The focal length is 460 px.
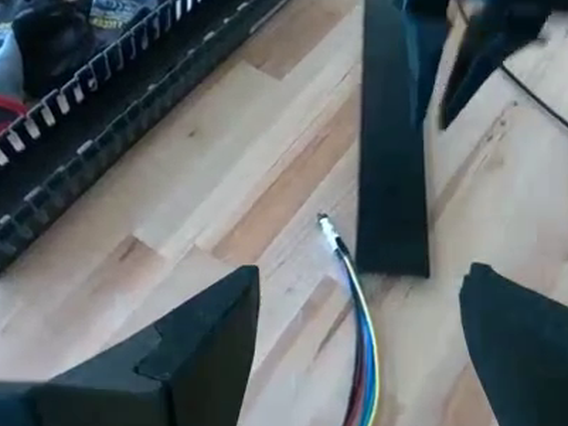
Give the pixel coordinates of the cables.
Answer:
(360, 360)

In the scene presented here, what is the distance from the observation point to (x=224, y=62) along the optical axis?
416 millimetres

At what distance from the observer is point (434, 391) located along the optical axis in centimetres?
28.1

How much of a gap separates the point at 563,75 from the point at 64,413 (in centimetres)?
47.5

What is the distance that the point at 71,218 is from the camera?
1.138 ft

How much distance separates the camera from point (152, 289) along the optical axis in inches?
12.57

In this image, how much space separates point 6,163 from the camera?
34.1 cm

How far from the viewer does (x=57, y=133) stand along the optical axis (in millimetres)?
363

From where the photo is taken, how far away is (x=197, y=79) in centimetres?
39.9

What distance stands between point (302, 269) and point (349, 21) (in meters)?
0.258

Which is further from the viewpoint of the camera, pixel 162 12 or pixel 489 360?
pixel 162 12

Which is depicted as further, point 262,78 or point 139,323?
point 262,78

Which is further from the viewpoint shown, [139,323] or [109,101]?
[109,101]

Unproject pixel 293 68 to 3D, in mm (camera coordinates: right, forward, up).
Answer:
(9, 411, 130)

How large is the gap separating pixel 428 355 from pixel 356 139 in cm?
17.6

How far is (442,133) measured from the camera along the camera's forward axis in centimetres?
37.2

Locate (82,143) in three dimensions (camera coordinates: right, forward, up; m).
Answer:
(-0.159, 0.372, 0.055)

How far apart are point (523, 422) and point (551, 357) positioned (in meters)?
0.016
